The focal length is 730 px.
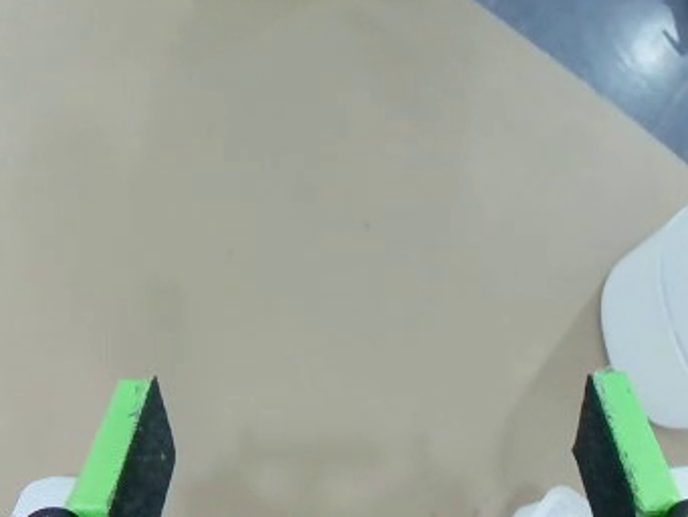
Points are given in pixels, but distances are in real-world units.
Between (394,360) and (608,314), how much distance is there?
0.464ft

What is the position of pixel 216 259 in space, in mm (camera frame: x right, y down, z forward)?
(-81, 1, 465)

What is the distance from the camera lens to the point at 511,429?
0.45 m

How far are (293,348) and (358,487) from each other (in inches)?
3.71

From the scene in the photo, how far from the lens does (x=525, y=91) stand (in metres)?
0.52

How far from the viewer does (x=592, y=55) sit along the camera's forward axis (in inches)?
62.74

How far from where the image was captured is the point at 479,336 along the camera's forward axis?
18.20 inches

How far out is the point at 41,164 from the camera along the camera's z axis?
0.47m

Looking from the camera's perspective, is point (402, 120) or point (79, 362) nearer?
point (79, 362)

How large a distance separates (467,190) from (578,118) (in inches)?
4.31

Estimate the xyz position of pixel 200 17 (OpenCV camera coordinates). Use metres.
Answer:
(-0.108, -0.177, 0.518)

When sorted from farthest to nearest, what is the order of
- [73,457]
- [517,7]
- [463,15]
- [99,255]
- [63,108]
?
[517,7], [463,15], [63,108], [99,255], [73,457]

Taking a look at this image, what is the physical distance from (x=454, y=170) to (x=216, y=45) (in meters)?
0.19

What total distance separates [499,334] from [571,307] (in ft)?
0.18

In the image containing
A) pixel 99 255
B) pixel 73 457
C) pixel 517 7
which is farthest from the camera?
pixel 517 7

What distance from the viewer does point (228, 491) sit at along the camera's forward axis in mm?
422

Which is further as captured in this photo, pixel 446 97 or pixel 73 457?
pixel 446 97

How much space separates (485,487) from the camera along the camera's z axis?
433mm

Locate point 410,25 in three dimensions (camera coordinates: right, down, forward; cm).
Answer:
(4.9, -17.5, 53.0)

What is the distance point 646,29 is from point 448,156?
1405 mm

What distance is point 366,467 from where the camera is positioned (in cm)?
43.3

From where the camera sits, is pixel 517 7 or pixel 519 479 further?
pixel 517 7

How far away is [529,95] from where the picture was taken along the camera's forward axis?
0.52 metres
